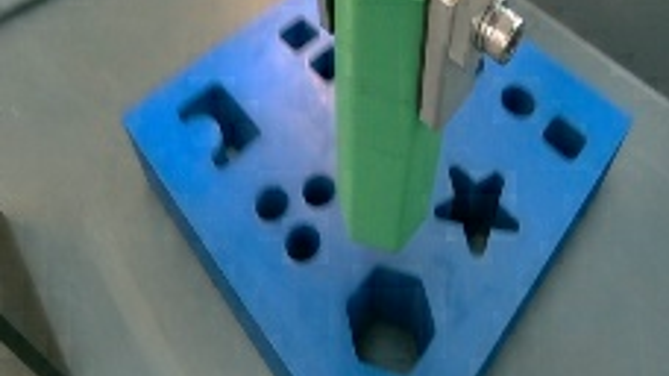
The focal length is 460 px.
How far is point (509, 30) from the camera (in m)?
0.108
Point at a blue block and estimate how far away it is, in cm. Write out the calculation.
Position in the image: (379, 353)
Edges: (150, 96), (512, 319)
Apparent span = √((512 − 150)² + (319 − 96)²) = 425 px
Physical span ≈ 23.8 cm
Distance from the camera = focal length × physical span ÷ apparent span = 460 × 23.8 ÷ 425 = 25.8 cm
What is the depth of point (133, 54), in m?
0.389
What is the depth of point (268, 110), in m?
0.288
